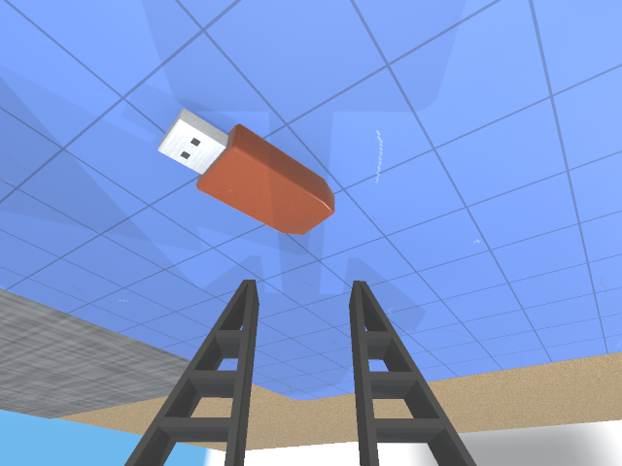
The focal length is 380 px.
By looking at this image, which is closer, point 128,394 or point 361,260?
point 361,260

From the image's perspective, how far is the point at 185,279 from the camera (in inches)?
5.97

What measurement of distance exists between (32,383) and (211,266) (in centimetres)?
23.9

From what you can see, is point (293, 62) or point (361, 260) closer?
point (293, 62)

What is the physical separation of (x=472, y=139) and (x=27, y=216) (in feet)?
0.45

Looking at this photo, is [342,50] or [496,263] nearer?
[342,50]

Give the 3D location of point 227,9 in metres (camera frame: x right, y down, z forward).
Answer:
(-0.016, -0.042, 0.071)

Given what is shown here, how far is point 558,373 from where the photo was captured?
7.812 ft

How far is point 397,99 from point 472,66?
0.02m

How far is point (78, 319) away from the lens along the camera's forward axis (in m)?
0.19

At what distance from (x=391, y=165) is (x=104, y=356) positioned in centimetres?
21.6

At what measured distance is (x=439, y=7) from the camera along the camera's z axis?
70 mm

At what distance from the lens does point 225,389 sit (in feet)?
0.35

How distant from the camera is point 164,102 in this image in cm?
8.7

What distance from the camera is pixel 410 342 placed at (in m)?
0.20

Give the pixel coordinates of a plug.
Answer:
(250, 174)

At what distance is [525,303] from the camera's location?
0.528 ft

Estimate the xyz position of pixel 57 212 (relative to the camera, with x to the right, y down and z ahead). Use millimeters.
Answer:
(-81, -7, 120)
